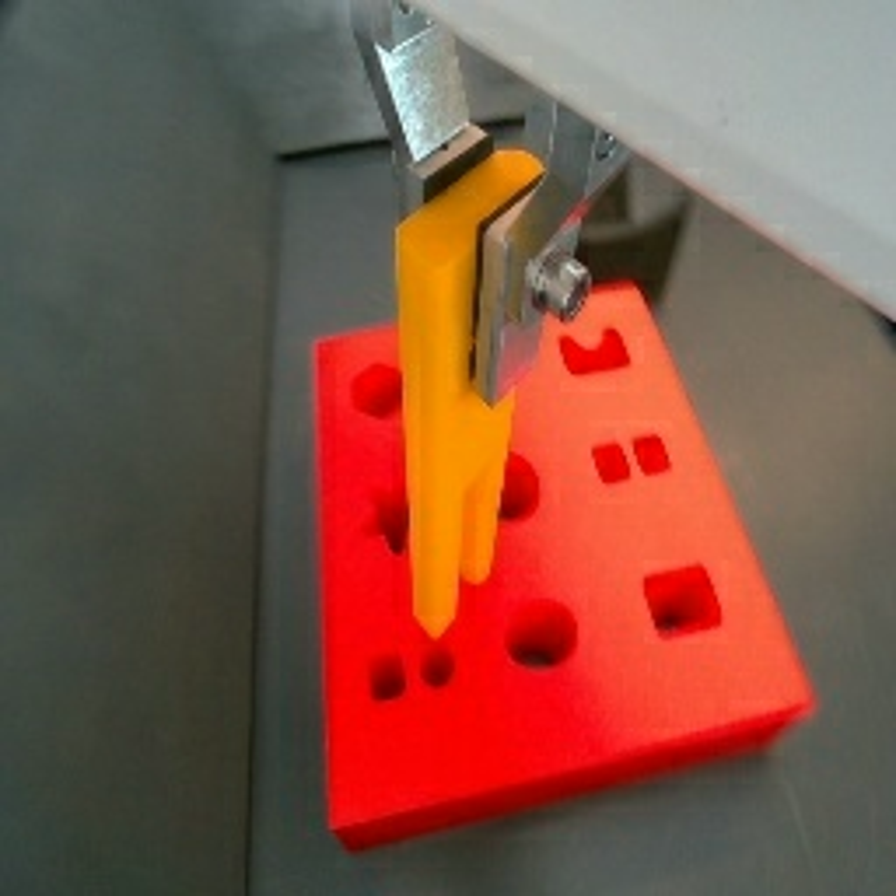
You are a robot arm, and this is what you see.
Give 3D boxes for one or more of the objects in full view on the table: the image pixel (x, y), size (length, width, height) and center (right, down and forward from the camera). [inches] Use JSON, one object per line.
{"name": "red block with holes", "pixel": [624, 624], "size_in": [9.0, 8.9, 2.0], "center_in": [1.7, 1.5, 13.1]}

